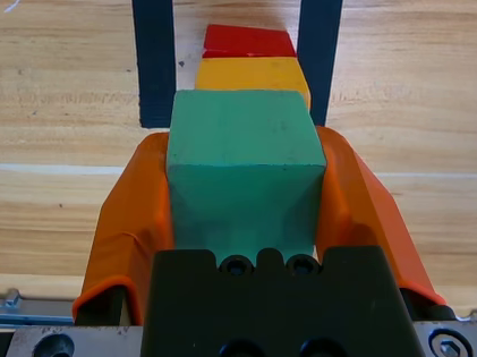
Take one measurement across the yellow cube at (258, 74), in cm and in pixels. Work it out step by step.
Physical span ≈ 4.2 cm
Opposite edges: (201, 65), (306, 83)
Apparent span = √((306 − 201)² + (83 − 65)²) = 107 px
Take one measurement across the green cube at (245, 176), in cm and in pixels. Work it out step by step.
Physical span ≈ 4.0 cm
Opposite edges: (168, 176), (322, 176)
Apparent span = 322 − 168 = 154 px
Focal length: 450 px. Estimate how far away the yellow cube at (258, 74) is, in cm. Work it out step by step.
Depth = focal length × physical span / apparent span = 450 × 4.2 / 107 = 17.7 cm
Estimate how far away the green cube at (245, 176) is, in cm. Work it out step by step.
Depth = focal length × physical span / apparent span = 450 × 4.0 / 154 = 11.7 cm
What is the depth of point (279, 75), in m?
0.167
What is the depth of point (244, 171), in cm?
11.6
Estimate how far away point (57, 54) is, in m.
0.232
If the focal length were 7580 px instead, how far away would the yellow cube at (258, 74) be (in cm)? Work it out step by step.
Depth = focal length × physical span / apparent span = 7580 × 4.2 / 107 = 297.5 cm
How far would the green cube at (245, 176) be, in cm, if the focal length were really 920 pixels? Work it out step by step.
Depth = focal length × physical span / apparent span = 920 × 4.0 / 154 = 23.9 cm
